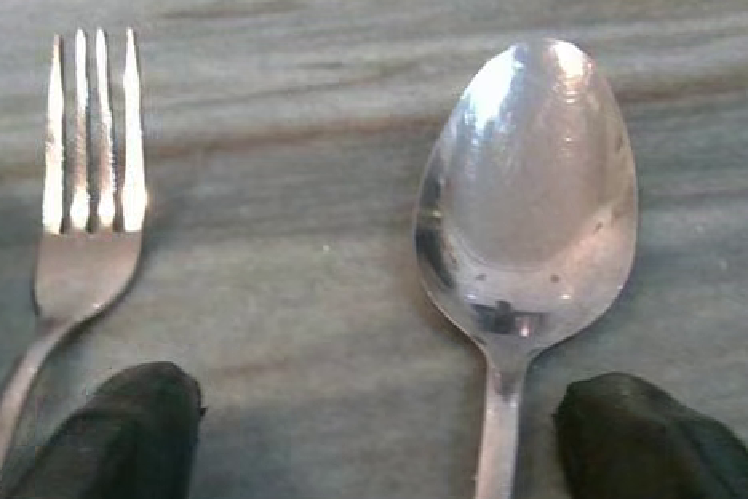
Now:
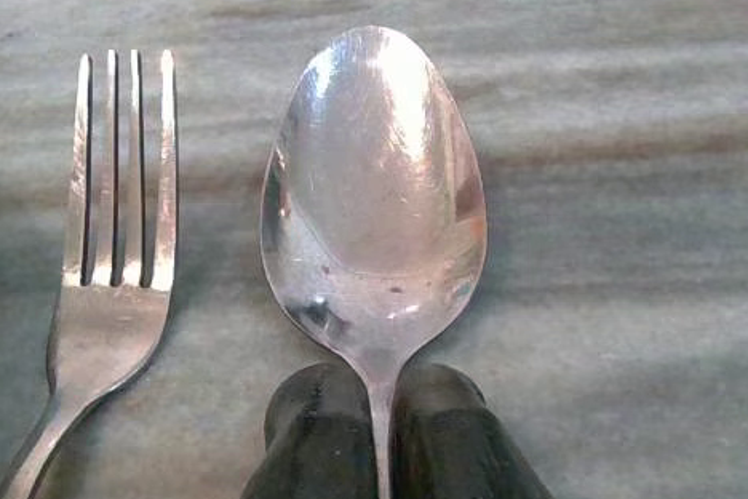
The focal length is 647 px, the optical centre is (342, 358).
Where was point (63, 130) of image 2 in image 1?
[31, 115]
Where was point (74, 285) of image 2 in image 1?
[53, 233]
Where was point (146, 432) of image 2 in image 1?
[125, 346]
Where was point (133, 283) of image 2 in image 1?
[107, 229]
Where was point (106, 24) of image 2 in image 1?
[65, 28]
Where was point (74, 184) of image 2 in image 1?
[50, 146]
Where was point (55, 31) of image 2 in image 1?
[17, 35]
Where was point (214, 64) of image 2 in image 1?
[168, 57]
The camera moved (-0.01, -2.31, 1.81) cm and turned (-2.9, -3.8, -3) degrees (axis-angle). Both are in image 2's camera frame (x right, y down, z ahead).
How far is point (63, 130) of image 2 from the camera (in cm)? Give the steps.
In image 1: (31, 115)
Lens distortion: small
Without the rotation = (31, 115) rotated by (2.9, 3.8, 3) degrees = (90, 70)
Parallax in y = 70 − 130 = -60 px
Pixels from centre = 70 − 358 = -288 px
Depth = (focal length × move down − pixels from centre × move ahead) ÷ parallax = (647 × (-2.31) − (-288) × 1.81) ÷ (-60) = (-1494.57 − (-521.28)) ÷ (-60) = -973.29 ÷ (-60) = 16.2 cm
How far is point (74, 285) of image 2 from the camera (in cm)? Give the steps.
In image 1: (53, 233)
Lens distortion: small
Without the rotation = (53, 233) rotated by (2.9, 3.8, 3) degrees = (108, 189)
Parallax in y = 189 − 285 = -96 px
Pixels from centre = 189 − 358 = -169 px
Depth = (focal length × move down − pixels from centre × move ahead) ÷ parallax = (647 × (-2.31) − (-169) × 1.81) ÷ (-96) = (-1494.57 − (-305.89)) ÷ (-96) = -1188.68 ÷ (-96) = 12.4 cm
